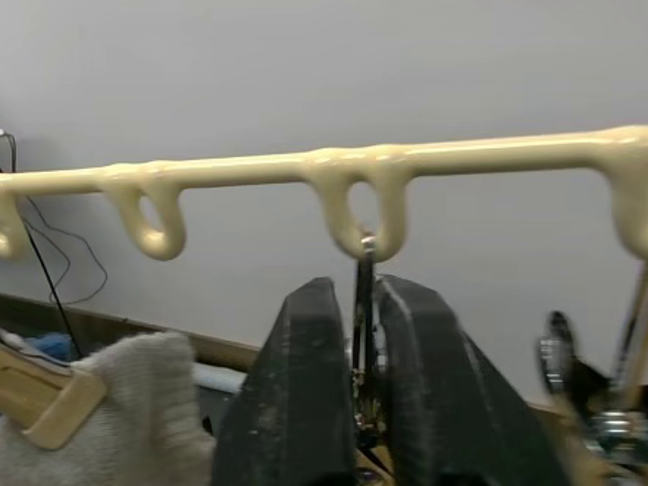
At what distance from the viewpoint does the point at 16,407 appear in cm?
12.0

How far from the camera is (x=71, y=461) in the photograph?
12.0 centimetres

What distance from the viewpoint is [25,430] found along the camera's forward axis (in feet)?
0.39

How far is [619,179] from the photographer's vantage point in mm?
96

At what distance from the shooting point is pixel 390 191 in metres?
0.10

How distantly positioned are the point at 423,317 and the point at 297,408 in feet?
0.08

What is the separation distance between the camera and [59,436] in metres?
0.12

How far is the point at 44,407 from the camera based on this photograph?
0.12 meters

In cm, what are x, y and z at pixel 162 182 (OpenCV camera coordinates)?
(-3.2, -1.2, 11.2)

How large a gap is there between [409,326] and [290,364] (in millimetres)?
19

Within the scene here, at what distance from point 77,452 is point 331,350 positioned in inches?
3.04

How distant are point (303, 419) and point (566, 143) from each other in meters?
0.06

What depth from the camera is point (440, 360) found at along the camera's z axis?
2.89 inches

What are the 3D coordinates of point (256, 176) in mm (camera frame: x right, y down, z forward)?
(-13, -12, 108)

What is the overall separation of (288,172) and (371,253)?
0.068ft

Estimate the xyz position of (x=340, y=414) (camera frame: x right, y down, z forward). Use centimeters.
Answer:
(0.2, 1.9, 6.5)

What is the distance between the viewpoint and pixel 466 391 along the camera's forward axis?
6.9 cm
